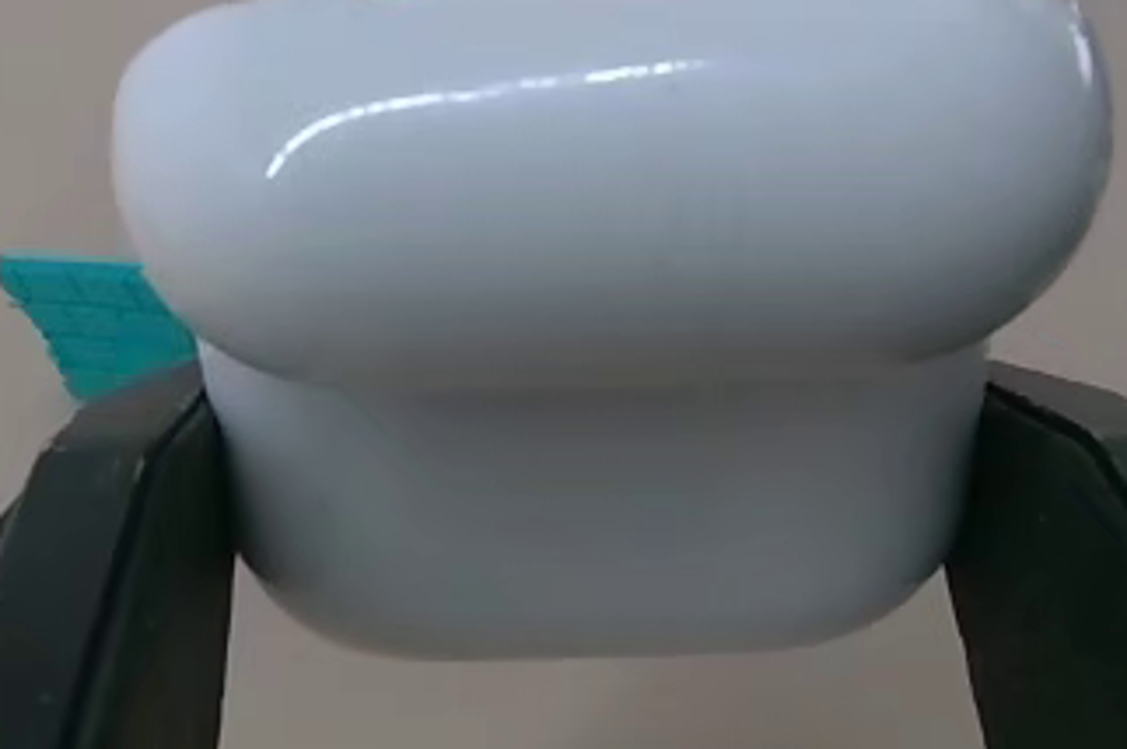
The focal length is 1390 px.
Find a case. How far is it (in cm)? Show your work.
Position in the image: (614, 327)
Opposite edges: (198, 338), (1041, 297)
Size in the image = √((1041 - 198)² + (338 - 297)²) = 844 px
True size ≈ 4.4 cm
Distance from the camera = focal length · true size / size in the image = 1390 · 4.4 / 844 = 7.2 cm
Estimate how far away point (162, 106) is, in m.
0.071
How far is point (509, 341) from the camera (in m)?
0.071
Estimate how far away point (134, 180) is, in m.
0.072
